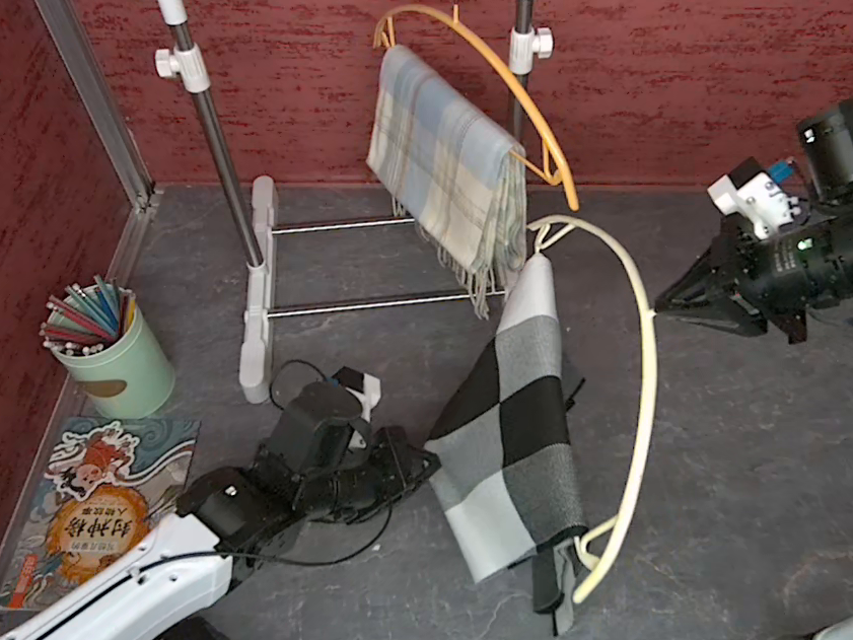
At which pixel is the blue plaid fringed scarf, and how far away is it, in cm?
(439, 160), 92.0 cm
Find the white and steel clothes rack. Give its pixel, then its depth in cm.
(251, 213), 115.3 cm
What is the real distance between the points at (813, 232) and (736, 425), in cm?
53.0
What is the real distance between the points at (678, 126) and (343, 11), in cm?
55.0
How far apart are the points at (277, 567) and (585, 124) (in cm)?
77.8
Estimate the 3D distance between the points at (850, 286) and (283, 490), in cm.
46.4
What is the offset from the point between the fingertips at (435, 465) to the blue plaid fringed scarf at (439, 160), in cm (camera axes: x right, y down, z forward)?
0.1, -34.6, 12.4
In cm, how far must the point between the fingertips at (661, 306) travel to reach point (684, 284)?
3.1
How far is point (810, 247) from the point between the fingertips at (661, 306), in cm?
14.4
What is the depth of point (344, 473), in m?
0.68
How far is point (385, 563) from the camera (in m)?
0.85
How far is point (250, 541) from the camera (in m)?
0.56
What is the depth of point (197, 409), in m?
0.97
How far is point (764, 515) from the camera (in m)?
0.89
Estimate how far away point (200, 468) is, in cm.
91.9
